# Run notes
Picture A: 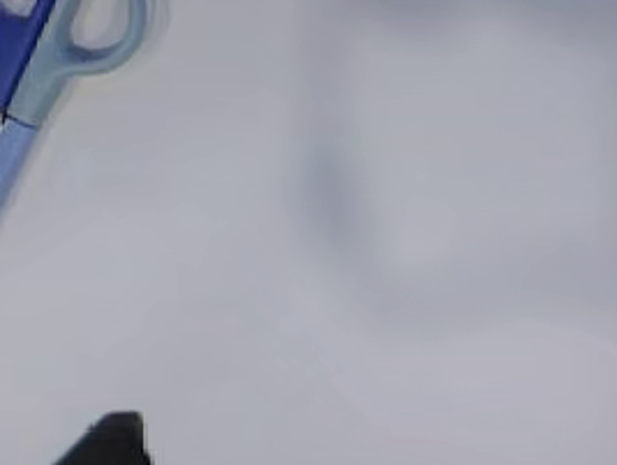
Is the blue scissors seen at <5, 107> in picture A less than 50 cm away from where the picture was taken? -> yes
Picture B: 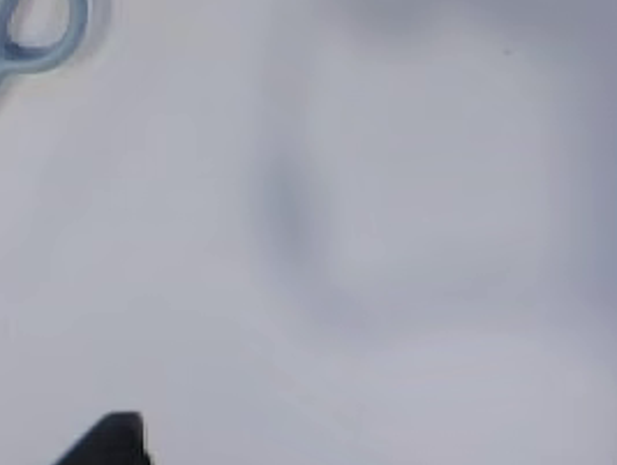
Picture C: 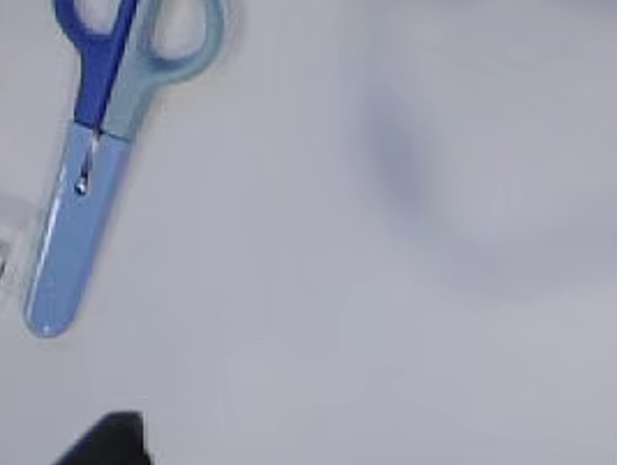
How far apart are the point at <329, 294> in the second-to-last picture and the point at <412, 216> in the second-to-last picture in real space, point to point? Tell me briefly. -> roughly 3.3 cm
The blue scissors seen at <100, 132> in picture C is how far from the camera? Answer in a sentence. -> That's 33.0 cm.
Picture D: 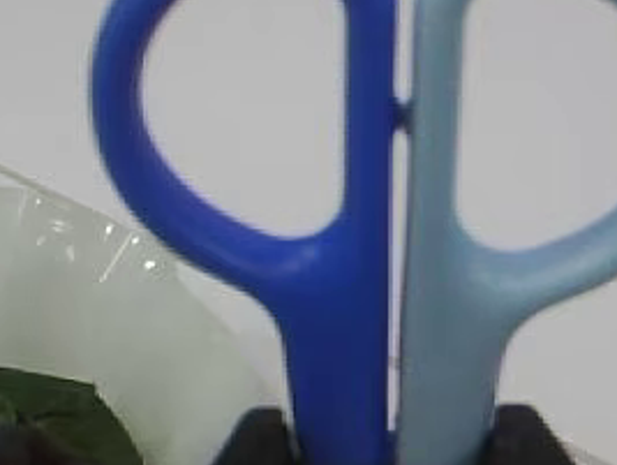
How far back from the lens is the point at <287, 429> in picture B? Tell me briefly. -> Depth: 32.9 cm.
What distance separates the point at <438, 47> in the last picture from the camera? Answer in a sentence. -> It's roughly 9.3 cm from the lens.
